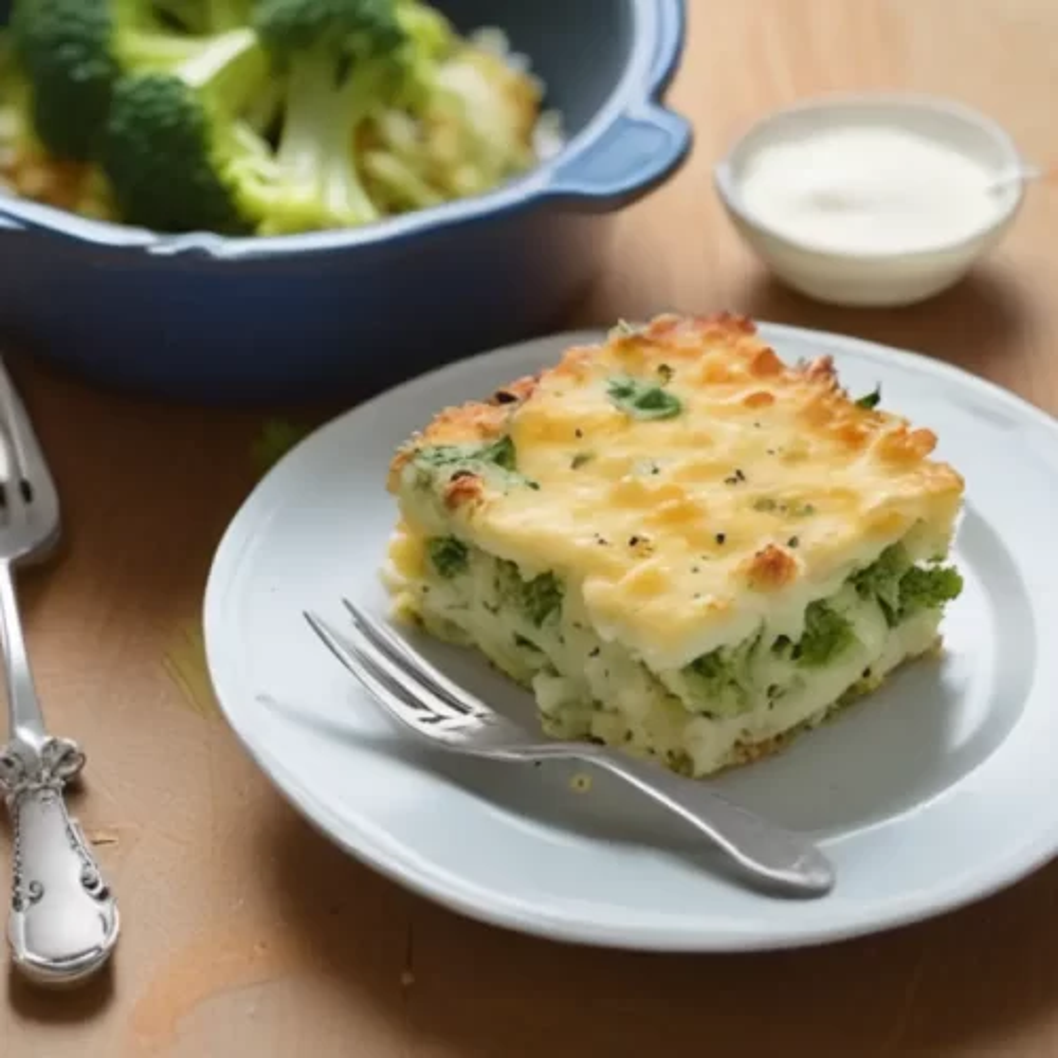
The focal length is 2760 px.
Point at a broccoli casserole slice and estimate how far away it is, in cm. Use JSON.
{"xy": [680, 540], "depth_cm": 55.1}
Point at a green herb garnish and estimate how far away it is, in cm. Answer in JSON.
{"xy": [644, 398], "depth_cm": 58.8}
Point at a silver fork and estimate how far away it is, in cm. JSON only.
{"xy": [517, 743], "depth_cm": 55.4}
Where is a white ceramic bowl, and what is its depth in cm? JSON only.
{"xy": [877, 265], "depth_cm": 69.0}
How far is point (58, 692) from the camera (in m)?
0.603
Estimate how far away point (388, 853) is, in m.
0.528
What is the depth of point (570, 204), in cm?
63.0
